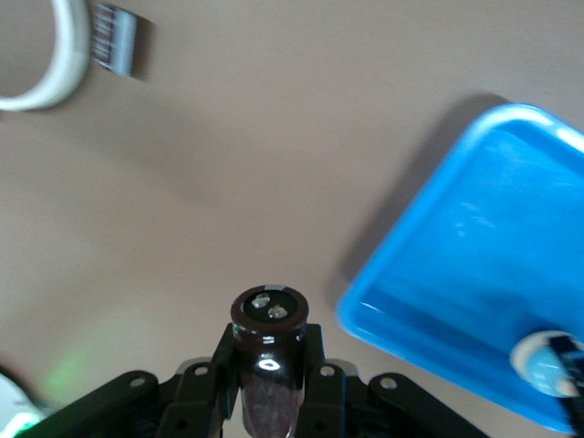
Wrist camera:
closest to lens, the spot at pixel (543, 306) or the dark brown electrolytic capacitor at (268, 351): the dark brown electrolytic capacitor at (268, 351)
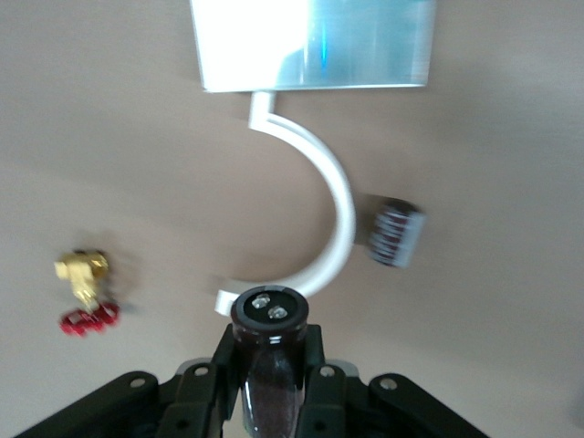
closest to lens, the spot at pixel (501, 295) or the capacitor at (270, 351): the capacitor at (270, 351)
